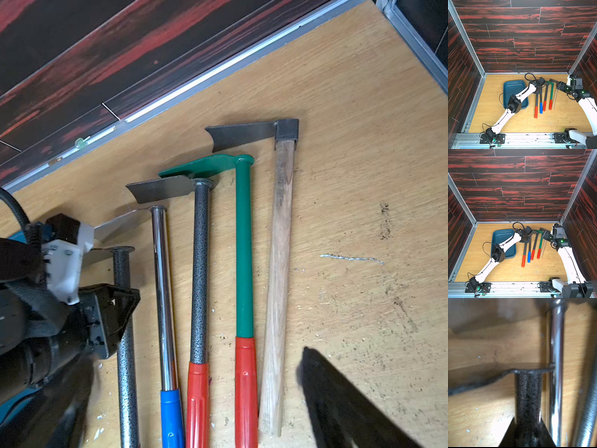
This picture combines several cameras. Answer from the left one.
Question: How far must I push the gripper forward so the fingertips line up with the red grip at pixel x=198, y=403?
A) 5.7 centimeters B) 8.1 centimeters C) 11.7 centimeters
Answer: C

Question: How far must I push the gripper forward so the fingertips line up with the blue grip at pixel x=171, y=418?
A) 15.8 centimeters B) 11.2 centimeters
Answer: B

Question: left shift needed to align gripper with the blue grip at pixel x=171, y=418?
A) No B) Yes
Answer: B

